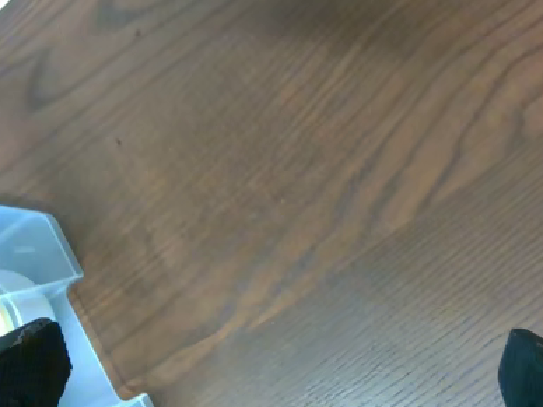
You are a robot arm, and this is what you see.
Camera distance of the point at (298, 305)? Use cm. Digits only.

31.0

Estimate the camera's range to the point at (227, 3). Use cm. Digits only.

33.3

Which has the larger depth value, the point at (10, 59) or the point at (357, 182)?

point at (10, 59)

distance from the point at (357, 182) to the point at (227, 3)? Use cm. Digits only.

16.4

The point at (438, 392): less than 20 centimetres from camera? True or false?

false

